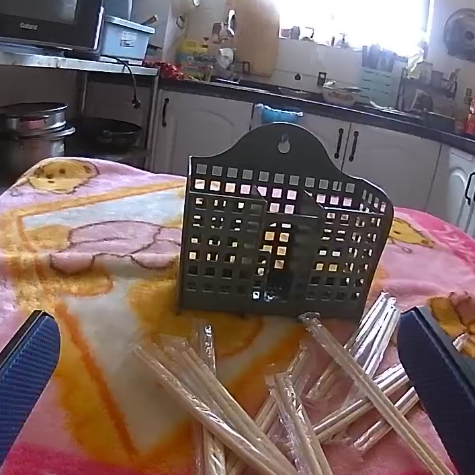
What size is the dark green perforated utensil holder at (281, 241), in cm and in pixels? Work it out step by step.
Physical span ≈ 17.4 cm
Edges: (280, 316), (293, 126)
Span in the image = √((293 − 280)² + (316 − 126)²) = 190 px
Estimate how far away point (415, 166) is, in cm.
160.1
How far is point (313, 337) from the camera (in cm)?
32.7
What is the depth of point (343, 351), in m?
0.290
